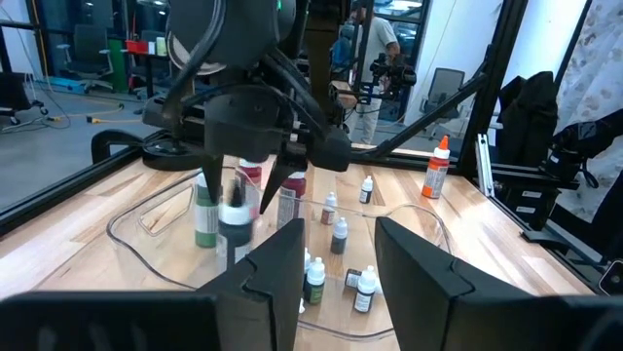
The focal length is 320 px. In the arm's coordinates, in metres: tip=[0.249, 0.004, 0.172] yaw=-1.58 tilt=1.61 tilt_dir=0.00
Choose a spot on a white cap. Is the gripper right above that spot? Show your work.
White cap: pixel (316, 269)
Where the gripper would land: below the image
Gap right in the image ≈ 0.006 m
Gap up in the image ≈ 0.175 m
Image right, in the arm's axes = (cos(yaw), sin(yaw)) = (cos(-1.58), sin(-1.58)) = (-0.009, -1.000)
Image up, in the arm's axes = (-sin(yaw), cos(yaw)) = (1.000, -0.009)
Move = gap right × image right + gap up × image up = 0.006 × (-0.009, -1.000) + 0.175 × (1.000, -0.009) = (0.175, -0.008) m
Goal = tip + move = (0.249, 0.004) + (0.175, -0.008) = (0.424, -0.004) m
Length of the move = √(0.175² + (-0.008)²) = 0.175 m
Lined up (within 0.02 m)? 0.175 ≥ 0.02, so no
